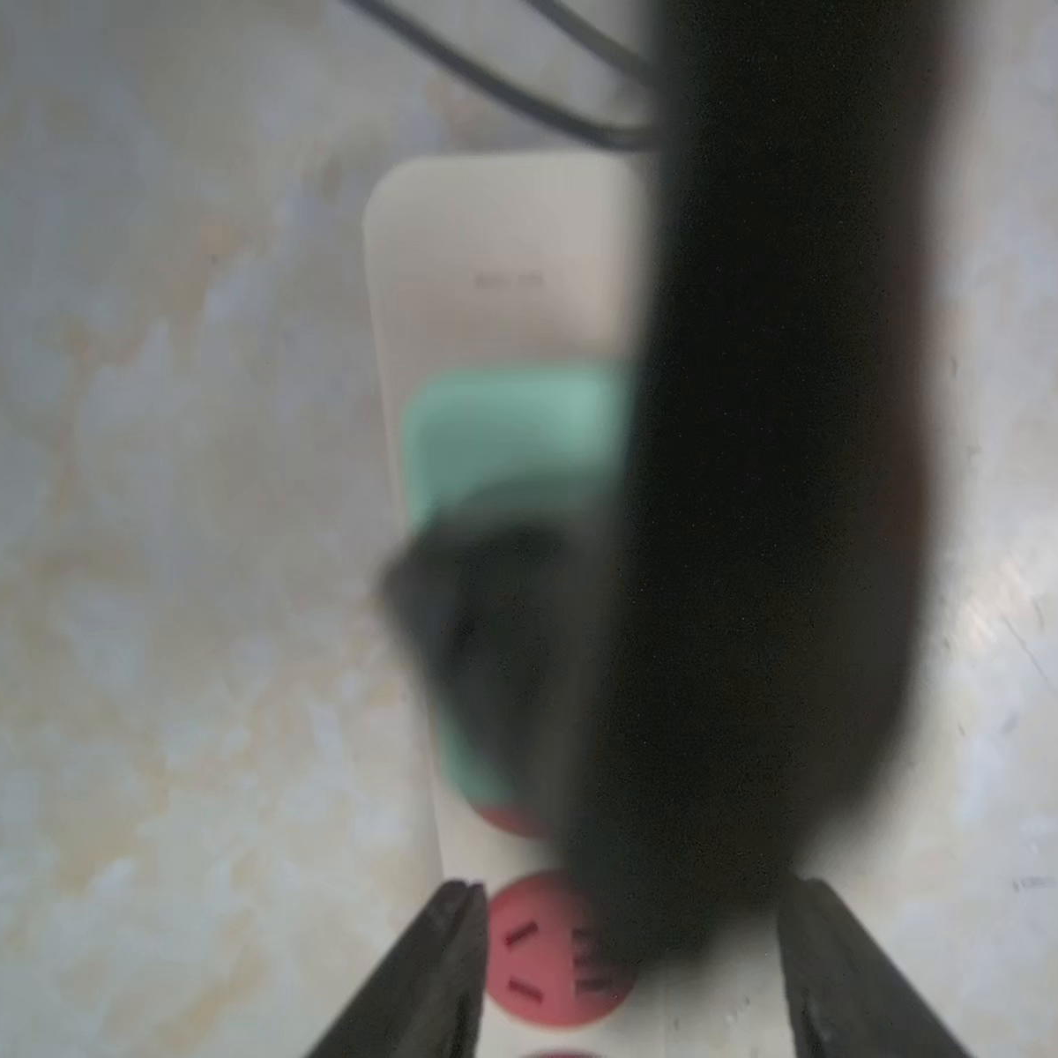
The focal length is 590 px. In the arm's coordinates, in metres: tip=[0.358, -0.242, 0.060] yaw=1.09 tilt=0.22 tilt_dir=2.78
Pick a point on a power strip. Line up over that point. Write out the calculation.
Power strip: pixel (481, 274)
Going straight down, the gripper lands at: (621, 734)
Gap right in the picture ≈ -0.027 m
Gap up in the picture ≈ 0.094 m
Picture right, in the arm's axes = (cos(yaw), sin(yaw)) = (cos(1.09), sin(1.09)) = (0.462, 0.887)
Picture up, in the arm's axes = (-sin(yaw), cos(yaw)) = (-0.887, 0.462)
Move = gap right · picture right + gap up · picture up = -0.027 · (0.462, 0.887) + 0.094 · (-0.887, 0.462) = (-0.096, 0.019) m
Target = tip + move = (0.358, -0.242) + (-0.096, 0.019) = (0.262, -0.223) m
Distance to move = √((-0.096)² + 0.019²) = 0.098 m
Lined up before the move (within 0.02 m)? 0.098 ≥ 0.02, so no
